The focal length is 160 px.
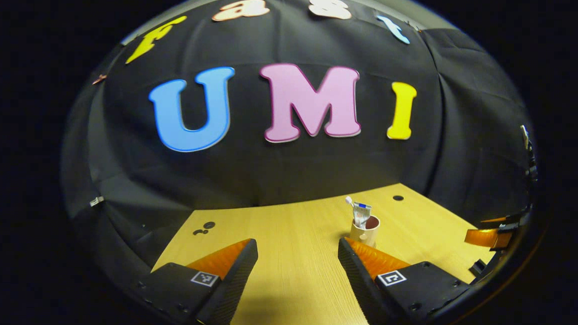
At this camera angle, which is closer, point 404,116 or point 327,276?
point 327,276

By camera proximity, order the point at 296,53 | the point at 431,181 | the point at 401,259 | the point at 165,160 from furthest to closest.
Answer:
the point at 431,181 → the point at 165,160 → the point at 296,53 → the point at 401,259

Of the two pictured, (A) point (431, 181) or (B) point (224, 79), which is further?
(A) point (431, 181)

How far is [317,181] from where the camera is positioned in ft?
2.09

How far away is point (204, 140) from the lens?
1.648 ft

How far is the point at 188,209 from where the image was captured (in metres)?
0.62

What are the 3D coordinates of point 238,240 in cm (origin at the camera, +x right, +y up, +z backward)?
(-17.5, -29.6, -46.4)

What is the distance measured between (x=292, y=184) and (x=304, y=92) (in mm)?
395

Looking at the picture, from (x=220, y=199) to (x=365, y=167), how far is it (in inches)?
25.67

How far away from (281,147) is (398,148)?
0.54 meters

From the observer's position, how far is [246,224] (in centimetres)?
55.3

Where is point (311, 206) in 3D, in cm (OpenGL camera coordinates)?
(9.6, -21.0, -64.6)

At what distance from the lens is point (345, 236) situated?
44.2 cm

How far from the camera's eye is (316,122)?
0.53 m

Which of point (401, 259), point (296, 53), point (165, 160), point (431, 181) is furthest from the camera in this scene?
point (431, 181)

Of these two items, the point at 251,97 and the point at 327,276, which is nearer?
the point at 327,276

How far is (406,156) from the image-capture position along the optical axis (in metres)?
0.64

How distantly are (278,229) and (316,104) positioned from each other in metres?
0.51

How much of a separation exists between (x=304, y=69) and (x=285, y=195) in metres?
0.55

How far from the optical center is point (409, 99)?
52.4cm

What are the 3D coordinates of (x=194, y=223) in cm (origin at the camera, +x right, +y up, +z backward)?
(-40.7, -28.8, -54.8)

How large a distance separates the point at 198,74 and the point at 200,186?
495 millimetres

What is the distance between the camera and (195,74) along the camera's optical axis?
40.7cm
